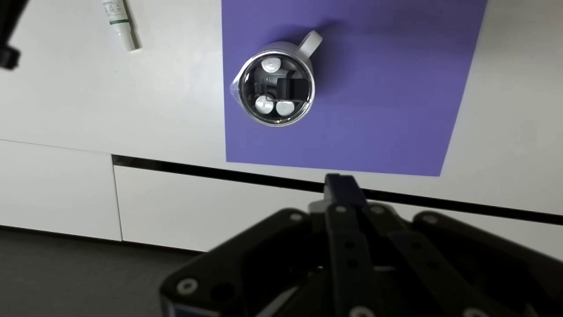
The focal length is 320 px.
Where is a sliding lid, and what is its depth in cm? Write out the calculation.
Position in the image: (268, 86)
Opposite edges: (250, 62), (302, 114)
Span in the image = √((302 − 250)² + (114 − 62)²) = 74 px
Real span ≈ 8.0 cm
Distance from the camera = focal length × real span / span in the image = 320 × 8.0 / 74 = 34.6 cm
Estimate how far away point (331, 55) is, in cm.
42.8
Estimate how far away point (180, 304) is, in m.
0.080
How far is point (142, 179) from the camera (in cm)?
53.0
